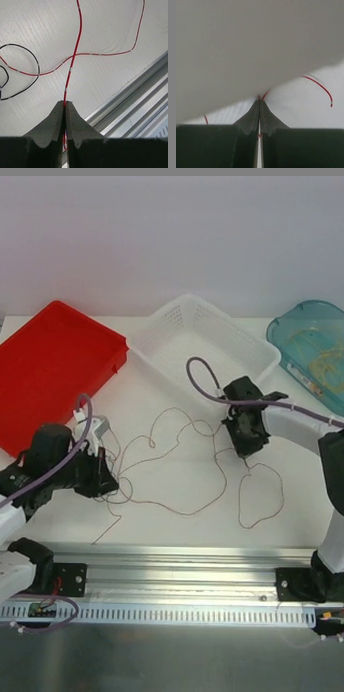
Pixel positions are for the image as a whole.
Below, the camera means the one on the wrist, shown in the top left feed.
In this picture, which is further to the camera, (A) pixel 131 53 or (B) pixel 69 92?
(A) pixel 131 53

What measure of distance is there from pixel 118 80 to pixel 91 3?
5.16 inches

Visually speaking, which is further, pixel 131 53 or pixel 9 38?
pixel 131 53

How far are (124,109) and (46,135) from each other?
0.879 ft

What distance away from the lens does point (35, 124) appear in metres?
0.24

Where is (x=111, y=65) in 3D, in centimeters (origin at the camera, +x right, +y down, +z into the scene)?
(4.3, -3.0, 29.8)

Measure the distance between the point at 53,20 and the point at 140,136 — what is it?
268 mm

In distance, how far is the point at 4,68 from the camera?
0.21 meters

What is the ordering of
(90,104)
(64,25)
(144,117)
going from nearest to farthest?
(64,25) < (90,104) < (144,117)

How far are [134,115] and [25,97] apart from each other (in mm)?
208

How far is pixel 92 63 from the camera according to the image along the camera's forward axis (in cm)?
27.8

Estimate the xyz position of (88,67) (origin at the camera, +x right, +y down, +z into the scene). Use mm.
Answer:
(7, -25, 276)

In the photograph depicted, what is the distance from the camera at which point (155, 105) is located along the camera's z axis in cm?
37.3

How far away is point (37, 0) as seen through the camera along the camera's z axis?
21.9cm

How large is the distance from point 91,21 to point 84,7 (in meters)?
0.02

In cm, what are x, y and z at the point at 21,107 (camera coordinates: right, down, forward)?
(-8.1, 3.1, 22.8)

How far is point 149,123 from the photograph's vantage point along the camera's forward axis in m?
0.37

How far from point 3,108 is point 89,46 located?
14.8 cm

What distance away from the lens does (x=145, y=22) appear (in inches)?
12.80

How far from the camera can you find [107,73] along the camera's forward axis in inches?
11.69

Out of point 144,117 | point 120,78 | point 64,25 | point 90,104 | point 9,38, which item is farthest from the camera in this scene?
point 144,117

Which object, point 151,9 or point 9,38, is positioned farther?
point 151,9

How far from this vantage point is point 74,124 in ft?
0.31
